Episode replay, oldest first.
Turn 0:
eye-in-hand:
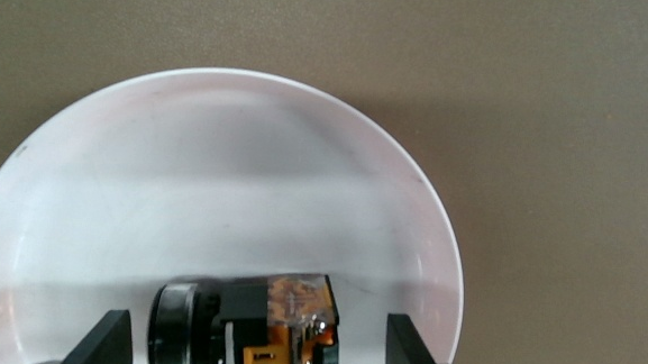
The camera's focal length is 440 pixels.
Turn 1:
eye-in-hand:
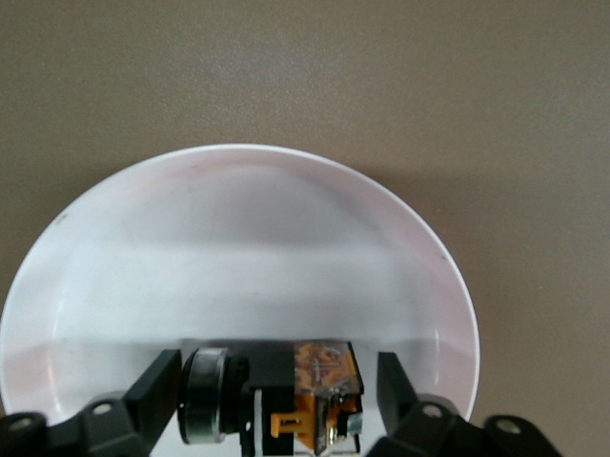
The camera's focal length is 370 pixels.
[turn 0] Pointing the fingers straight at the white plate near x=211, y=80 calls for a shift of 0.016 m to the left and 0.090 m up.
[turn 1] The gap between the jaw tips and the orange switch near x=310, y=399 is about 0.037 m.
